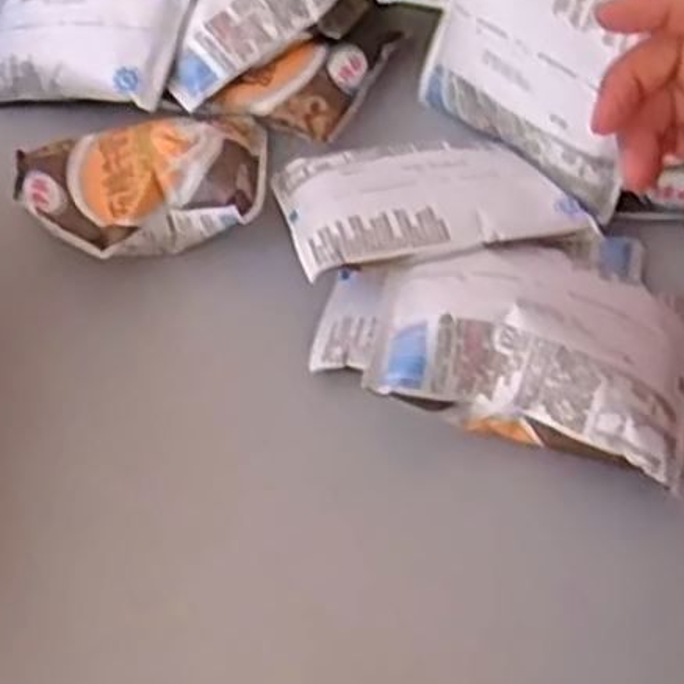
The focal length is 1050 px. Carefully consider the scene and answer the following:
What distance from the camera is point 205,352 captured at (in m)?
0.482

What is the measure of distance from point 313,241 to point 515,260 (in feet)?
0.274

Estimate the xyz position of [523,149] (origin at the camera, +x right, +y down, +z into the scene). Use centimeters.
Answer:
(8.4, -9.0, 49.1)

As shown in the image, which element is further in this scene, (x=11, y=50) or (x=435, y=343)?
(x=11, y=50)

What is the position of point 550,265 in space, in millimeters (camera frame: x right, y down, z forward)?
(86, -32, 438)

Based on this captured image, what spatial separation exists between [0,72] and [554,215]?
30.0 cm

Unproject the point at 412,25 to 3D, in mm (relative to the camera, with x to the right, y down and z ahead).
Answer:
(38, -170, 563)

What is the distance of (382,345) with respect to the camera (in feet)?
1.359

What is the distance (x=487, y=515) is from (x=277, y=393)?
0.108 meters

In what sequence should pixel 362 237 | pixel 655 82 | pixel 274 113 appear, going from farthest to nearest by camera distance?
pixel 274 113 > pixel 362 237 > pixel 655 82

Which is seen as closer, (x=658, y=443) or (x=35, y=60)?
(x=658, y=443)

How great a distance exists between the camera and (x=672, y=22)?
0.360m

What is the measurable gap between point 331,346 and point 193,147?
115 mm

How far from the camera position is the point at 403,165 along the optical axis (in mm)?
475

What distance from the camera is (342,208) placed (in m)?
0.453

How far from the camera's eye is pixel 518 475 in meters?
0.446

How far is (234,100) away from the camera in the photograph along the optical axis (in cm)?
52.6

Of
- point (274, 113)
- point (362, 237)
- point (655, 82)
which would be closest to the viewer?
point (655, 82)

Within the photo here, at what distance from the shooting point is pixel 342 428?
47.5cm

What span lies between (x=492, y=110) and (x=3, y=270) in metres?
0.242

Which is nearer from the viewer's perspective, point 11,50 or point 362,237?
point 362,237

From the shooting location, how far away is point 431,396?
404 mm

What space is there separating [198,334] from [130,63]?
0.476 ft
